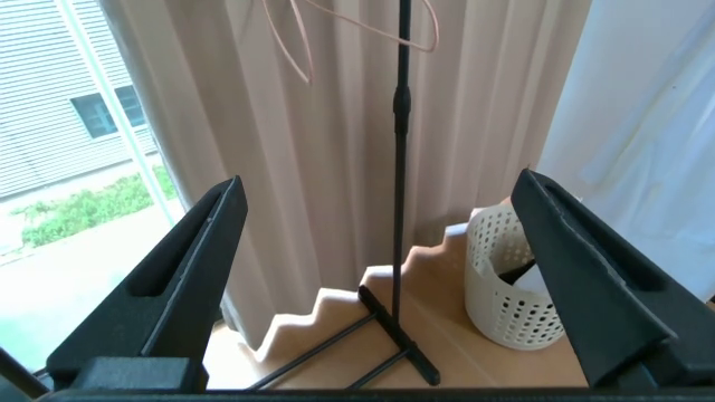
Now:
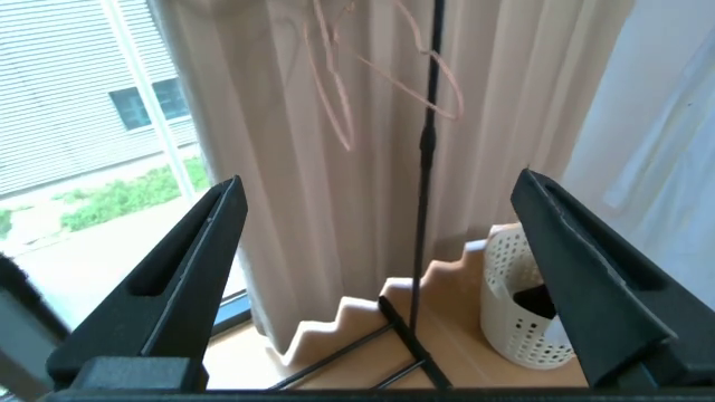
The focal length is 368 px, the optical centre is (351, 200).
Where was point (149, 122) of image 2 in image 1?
[115, 129]
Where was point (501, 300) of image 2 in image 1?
[486, 280]
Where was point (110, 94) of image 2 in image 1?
[71, 101]
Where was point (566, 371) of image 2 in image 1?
[555, 351]
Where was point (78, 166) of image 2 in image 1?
[40, 178]
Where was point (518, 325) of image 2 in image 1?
[506, 304]
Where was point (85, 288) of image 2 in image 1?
[55, 307]
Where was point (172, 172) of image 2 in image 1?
[143, 180]
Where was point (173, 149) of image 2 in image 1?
[141, 156]
